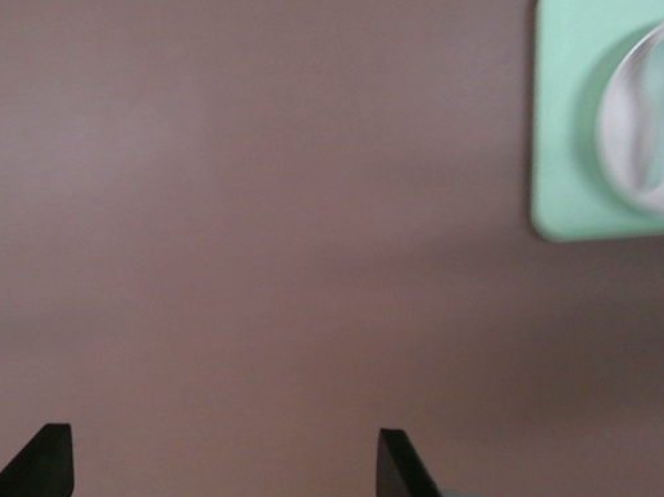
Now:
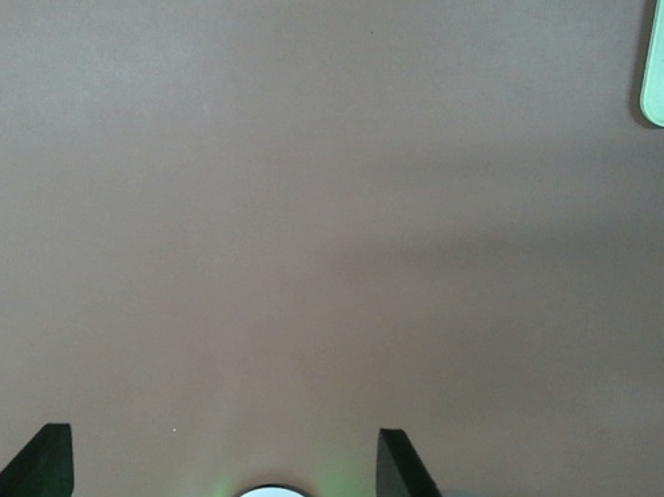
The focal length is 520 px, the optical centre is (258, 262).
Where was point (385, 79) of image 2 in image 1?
[273, 202]
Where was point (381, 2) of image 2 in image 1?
[261, 128]
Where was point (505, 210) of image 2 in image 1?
[413, 325]
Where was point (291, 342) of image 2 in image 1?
[206, 469]
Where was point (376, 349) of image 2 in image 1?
[295, 472]
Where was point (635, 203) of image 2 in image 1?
[547, 312]
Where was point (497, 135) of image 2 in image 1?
[395, 251]
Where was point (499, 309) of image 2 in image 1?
[419, 426]
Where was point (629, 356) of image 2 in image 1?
[564, 468]
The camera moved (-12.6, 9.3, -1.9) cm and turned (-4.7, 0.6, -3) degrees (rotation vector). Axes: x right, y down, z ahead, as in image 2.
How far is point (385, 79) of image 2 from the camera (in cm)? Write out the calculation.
Match in image 1: (273, 202)
Lens distortion: small
Corrected for the turn = (273, 202) rotated by (4.7, -0.6, 3) degrees = (272, 159)
Shift in x = 272 − 385 = -113 px
Pixels from centre = 272 − 258 = 14 px
Depth = (focal length × move right − pixels from centre × move ahead) ÷ shift = (520 × (-12.6) − 14 × (-1.9)) ÷ (-113) = (-6552 − (-26.6)) ÷ (-113) = -6525.4 ÷ (-113) = 57.7 cm
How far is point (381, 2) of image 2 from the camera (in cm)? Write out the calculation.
Match in image 1: (261, 128)
Lens distortion: small
Corrected for the turn = (261, 128) rotated by (4.7, -0.6, 3) degrees = (264, 82)
Shift in x = 264 − 381 = -117 px
Pixels from centre = 264 − 258 = 6 px
Depth = (focal length × move right − pixels from centre × move ahead) ÷ shift = (520 × (-12.6) − 6 × (-1.9)) ÷ (-117) = (-6552 − (-11.4)) ÷ (-117) = -6540.6 ÷ (-117) = 55.9 cm
